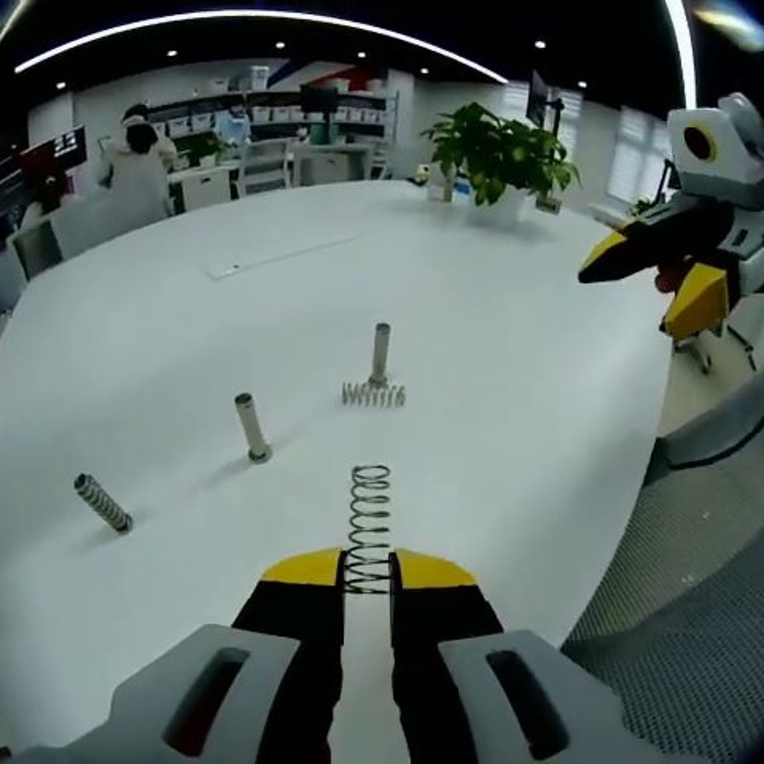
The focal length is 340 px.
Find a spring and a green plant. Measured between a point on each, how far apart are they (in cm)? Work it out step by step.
Spring: at (358, 393), depth ≈ 28.1 cm
Green plant: at (500, 152), depth ≈ 58.2 cm
Offset across the image ≈ 63.6 cm
Depth offset = 58.2 - 28.1 = 30.1 cm
Total distance = sqrt(offset across the image^2 + depth offset^2) = sqrt(63.6^2 + 30.1^2) = 70.4 cm
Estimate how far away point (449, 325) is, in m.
0.38
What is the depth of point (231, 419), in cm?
25.6
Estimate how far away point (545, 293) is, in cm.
47.9
